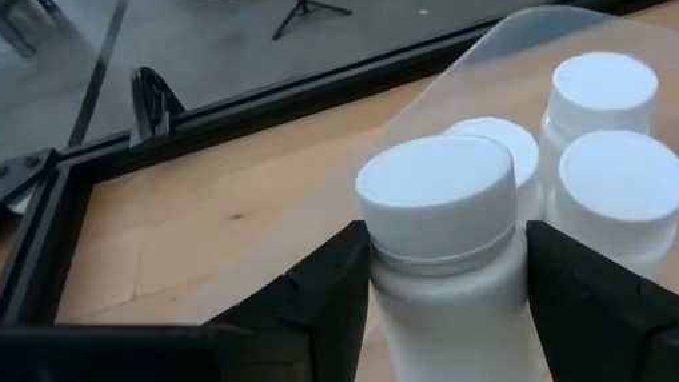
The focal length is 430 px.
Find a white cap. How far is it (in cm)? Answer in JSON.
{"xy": [435, 186], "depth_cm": 9.2}
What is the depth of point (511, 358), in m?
0.10
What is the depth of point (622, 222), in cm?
12.3
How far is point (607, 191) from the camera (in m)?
0.13
